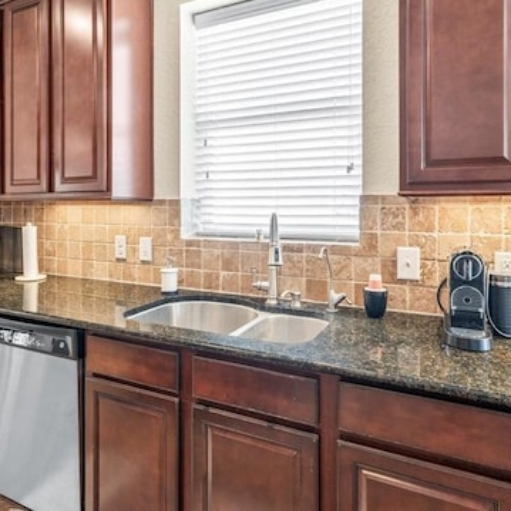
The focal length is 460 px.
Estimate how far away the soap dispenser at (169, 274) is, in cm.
218.9
